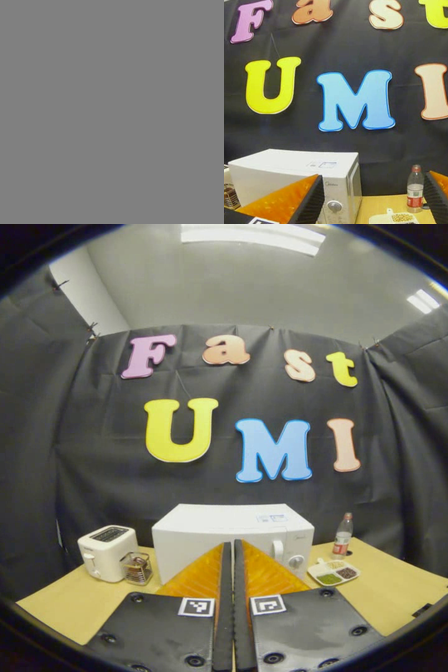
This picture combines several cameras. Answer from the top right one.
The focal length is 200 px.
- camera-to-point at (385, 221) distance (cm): 53.9
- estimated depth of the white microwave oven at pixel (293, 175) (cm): 53.4
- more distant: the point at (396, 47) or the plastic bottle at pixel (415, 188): point at (396, 47)
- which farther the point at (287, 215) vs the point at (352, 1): point at (352, 1)
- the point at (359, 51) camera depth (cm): 90.2
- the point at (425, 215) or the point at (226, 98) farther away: point at (226, 98)
